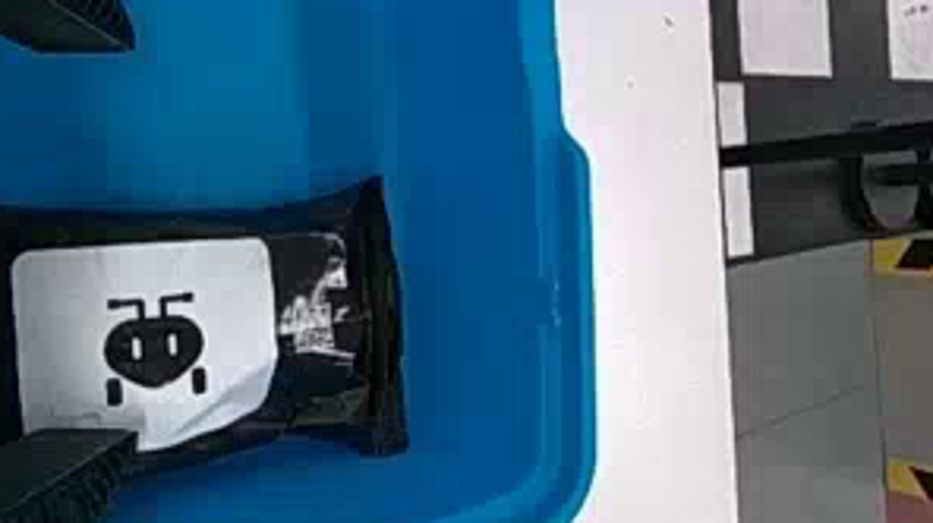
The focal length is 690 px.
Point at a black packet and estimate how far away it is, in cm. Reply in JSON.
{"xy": [193, 329], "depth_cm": 18.3}
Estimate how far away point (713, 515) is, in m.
0.359
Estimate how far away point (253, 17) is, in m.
0.231
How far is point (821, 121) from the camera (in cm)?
179.3
